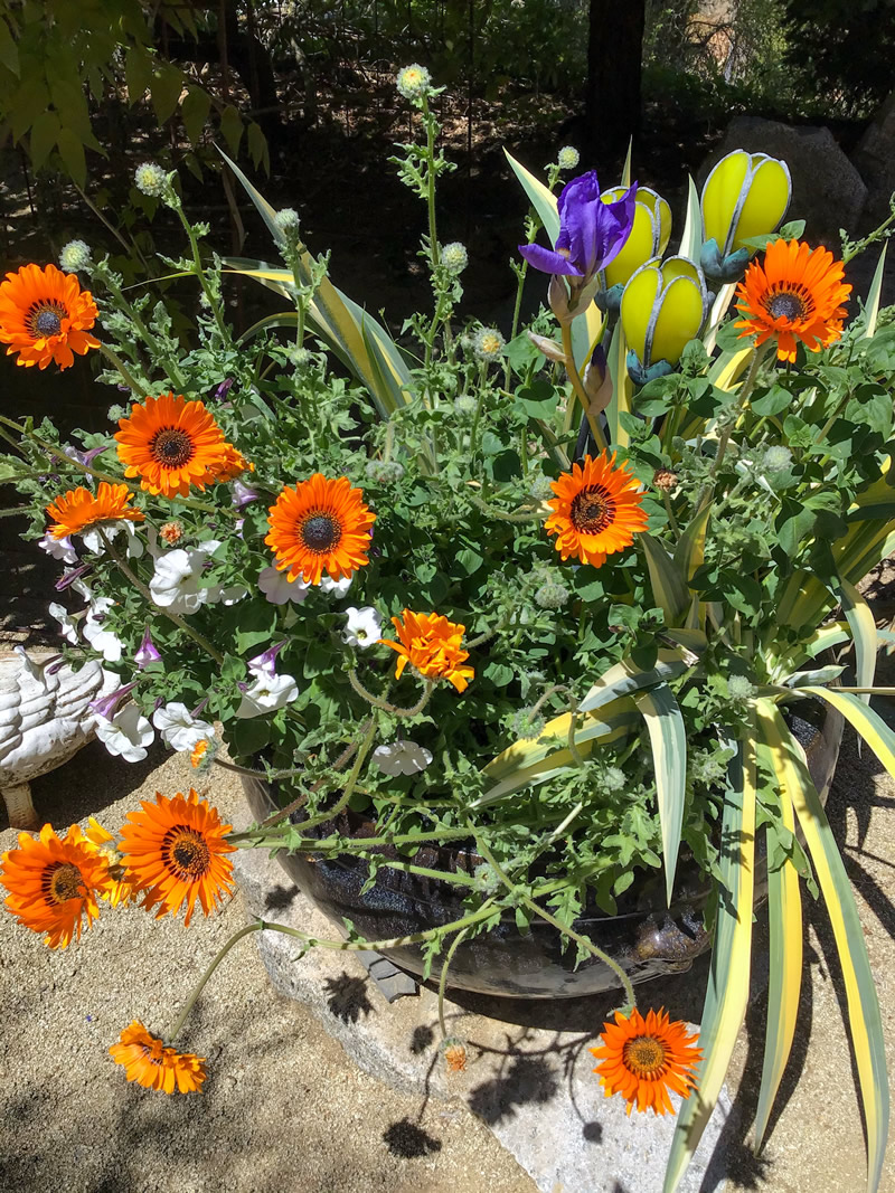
### Quick check: how far is the fuzzy flower stem seen at column 556, row 922 from the dark planter pot seen at column 505, row 944?
A: 0.036 metres
B: 0.135 metres
C: 0.070 metres
B: 0.135 metres

### Quick check: how far is the purple iris flower seen at column 585, row 232 from the variegated yucca leaf seen at column 781, row 964?
A: 0.350 metres
B: 0.589 metres
B: 0.589 metres

### Quick check: how far is the green stem seen at column 152, row 602 from the orange daisy flower seen at column 178, row 854?
A: 0.131 metres
B: 0.498 metres
C: 0.319 metres
D: 0.204 metres
D: 0.204 metres

### More than 0.04 metres wide: is that true of the orange daisy flower seen at column 178, row 854?
A: No
B: Yes
B: Yes

### will need to grip the fuzzy flower stem seen at column 556, row 922, how wide is it
0.006 metres

### Between the variegated yucca leaf seen at column 781, row 964 and the purple iris flower seen at column 585, row 232, which is at greater depth?
A: the purple iris flower
B: the variegated yucca leaf
B: the variegated yucca leaf

